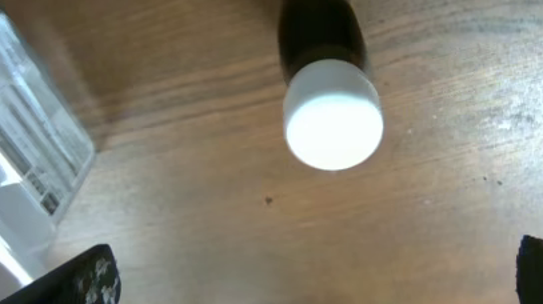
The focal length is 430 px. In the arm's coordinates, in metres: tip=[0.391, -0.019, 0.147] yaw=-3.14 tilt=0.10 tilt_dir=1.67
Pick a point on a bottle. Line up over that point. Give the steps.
Bottle: at (332, 107)
Spot straight below the gripper: (299, 153)
Offset right in the picture ≈ 0.010 m
Offset up in the picture ≈ 0.016 m
Picture right, in the arm's axes = (cos(yaw), sin(yaw)) = (cos(-3.14), sin(-3.14)) = (-1.000, -0.002)
Picture up, in the arm's axes = (-sin(yaw), cos(yaw)) = (0.002, -1.000)
Move = offset right * picture right + offset up * picture up = 0.010 * (-1.000, -0.002) + 0.016 * (0.002, -1.000) = (-0.010, -0.016) m
New position = tip + move = (0.391, -0.019) + (-0.010, -0.016) = (0.381, -0.035) m
Distance to move = sqrt((-0.010)^2 + (-0.016)^2) = 0.019 m
Already lined up (within 0.02 m)? 0.019 < 0.02, so yes
